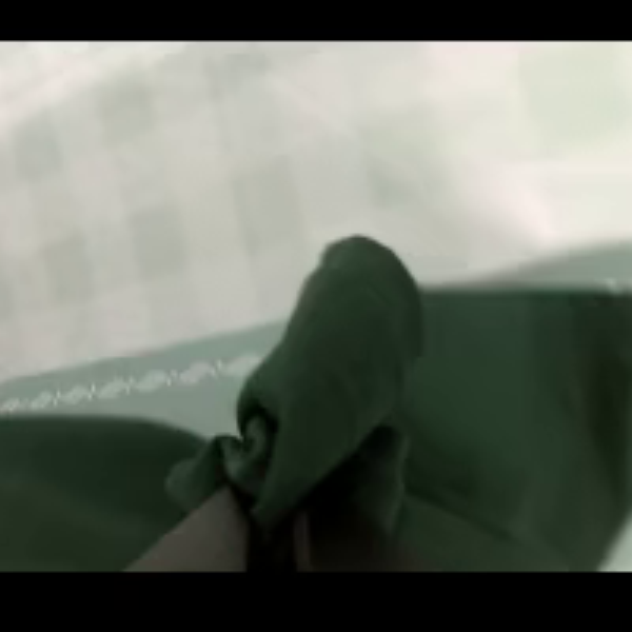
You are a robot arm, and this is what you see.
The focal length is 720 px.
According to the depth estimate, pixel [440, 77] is 33.6 centimetres from the camera.
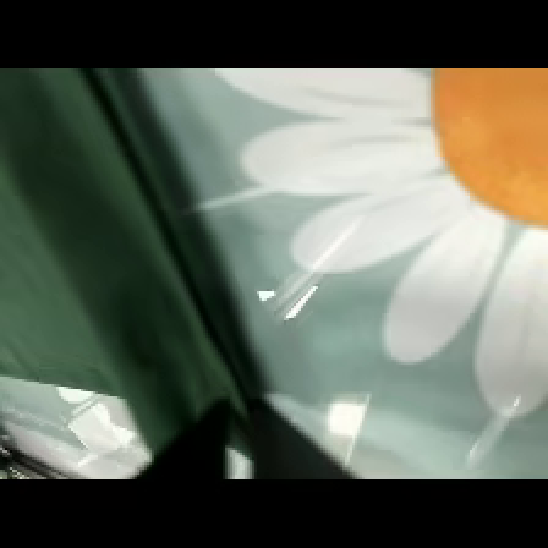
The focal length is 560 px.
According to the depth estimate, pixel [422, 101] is 9.2 centimetres from the camera.
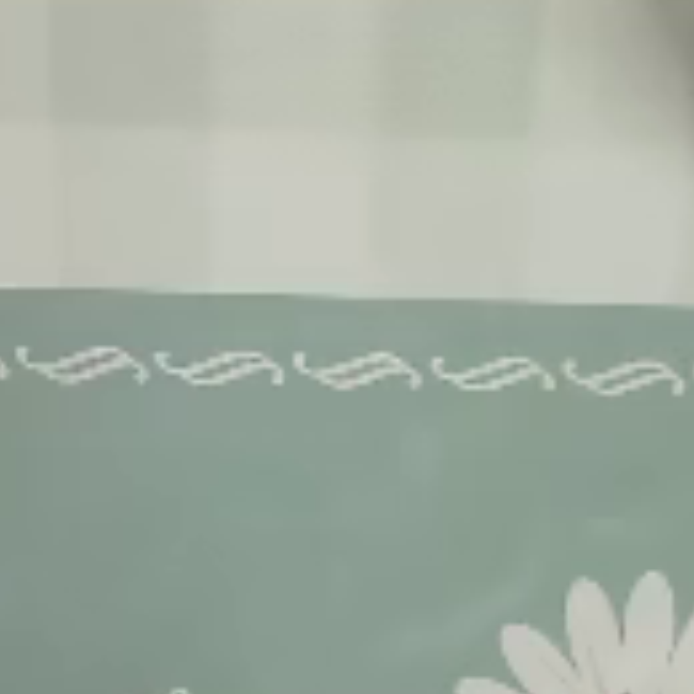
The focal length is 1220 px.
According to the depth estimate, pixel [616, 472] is 33.4 centimetres from the camera.
